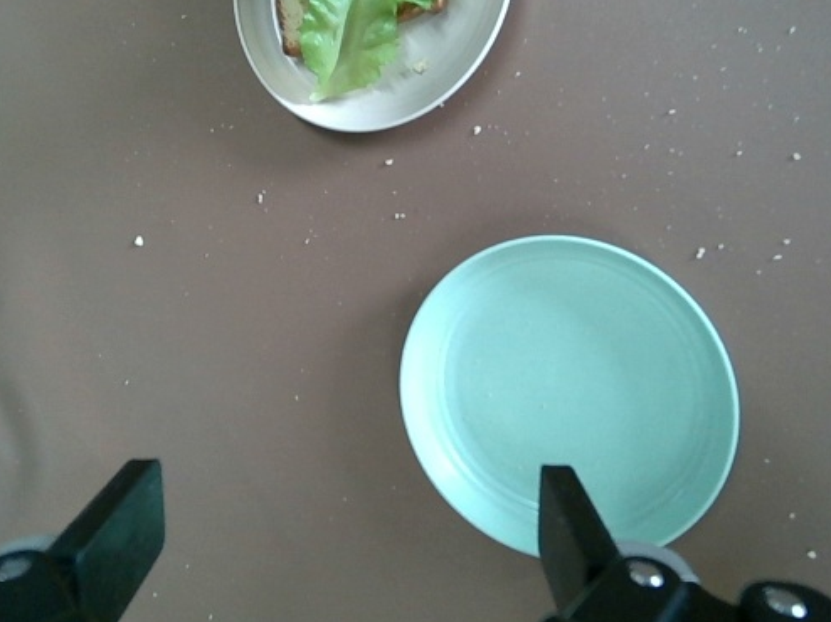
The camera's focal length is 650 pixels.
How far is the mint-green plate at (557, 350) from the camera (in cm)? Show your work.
Real span ≈ 19.5 cm
Opposite edges: (403, 404), (733, 381)
Span in the image = √((733 - 403)² + (404 - 381)²) = 331 px
Depth = focal length · real span / span in the image = 650 · 19.5 / 331 = 38.3 cm
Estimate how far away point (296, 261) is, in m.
0.479
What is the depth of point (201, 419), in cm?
52.6
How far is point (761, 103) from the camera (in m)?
0.354
